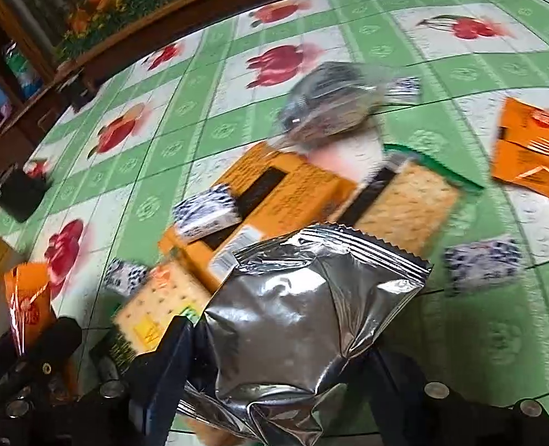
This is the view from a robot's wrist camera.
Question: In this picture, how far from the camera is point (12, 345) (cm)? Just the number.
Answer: 15.2

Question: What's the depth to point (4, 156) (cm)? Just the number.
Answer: 121.7

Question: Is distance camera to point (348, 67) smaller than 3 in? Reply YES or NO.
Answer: NO

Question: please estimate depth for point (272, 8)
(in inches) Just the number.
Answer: 17.6

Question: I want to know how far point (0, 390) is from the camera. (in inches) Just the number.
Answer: 3.6

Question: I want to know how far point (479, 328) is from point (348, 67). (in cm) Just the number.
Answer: 15.4

